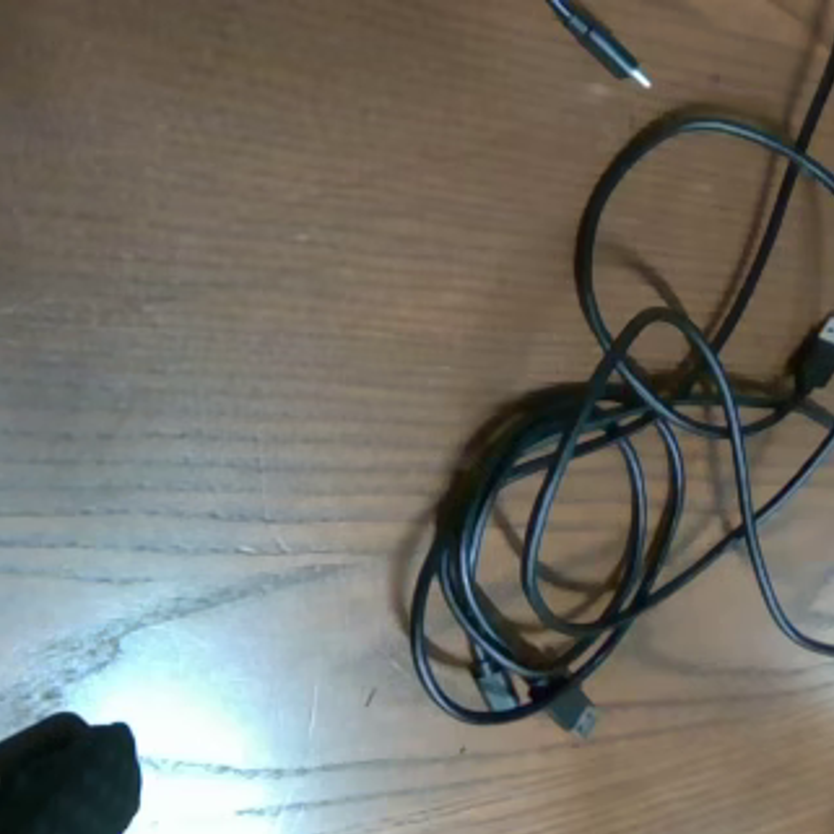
What's the left/right, up/down, in/out move that gets the jaws onto the small plug near [601, 42]? Reply in plain English. 26 mm right, 76 mm up and 221 mm forward, gripper frame.
